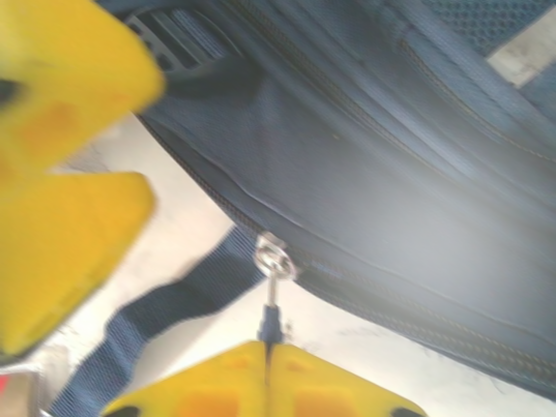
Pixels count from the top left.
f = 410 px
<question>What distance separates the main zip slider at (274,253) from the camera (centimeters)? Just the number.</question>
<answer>12.6</answer>
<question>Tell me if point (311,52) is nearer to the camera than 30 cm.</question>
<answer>Yes.</answer>
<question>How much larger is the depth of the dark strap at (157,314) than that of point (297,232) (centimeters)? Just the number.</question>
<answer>2.6</answer>
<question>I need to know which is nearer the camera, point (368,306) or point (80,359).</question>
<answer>point (368,306)</answer>
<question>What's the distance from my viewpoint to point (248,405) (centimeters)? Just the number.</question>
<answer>6.5</answer>
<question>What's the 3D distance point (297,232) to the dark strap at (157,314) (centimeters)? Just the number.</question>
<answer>6.8</answer>
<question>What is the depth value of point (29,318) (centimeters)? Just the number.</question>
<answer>11.0</answer>
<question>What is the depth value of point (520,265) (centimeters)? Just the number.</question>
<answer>13.9</answer>
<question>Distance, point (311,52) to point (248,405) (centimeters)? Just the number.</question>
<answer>11.7</answer>
